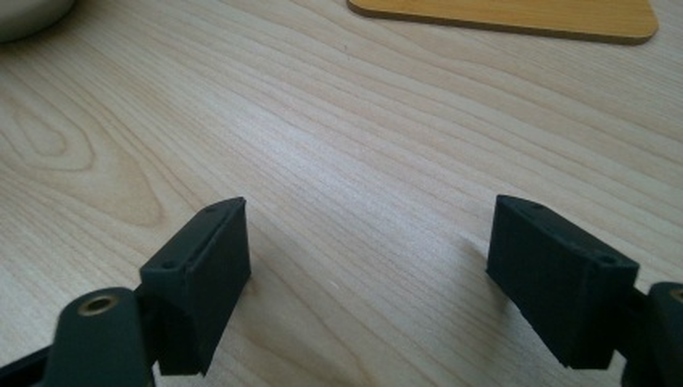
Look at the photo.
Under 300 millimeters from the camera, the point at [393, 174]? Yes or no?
Yes

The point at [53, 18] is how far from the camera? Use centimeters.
Roughly 15.5 centimeters.

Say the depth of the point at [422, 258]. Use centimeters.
Looks like 10.5 centimeters.

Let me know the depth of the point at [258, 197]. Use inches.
Maybe 4.5 inches.

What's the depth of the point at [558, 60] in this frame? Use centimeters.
It's 14.9 centimeters away.

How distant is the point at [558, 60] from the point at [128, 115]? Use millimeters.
About 177 millimeters apart.

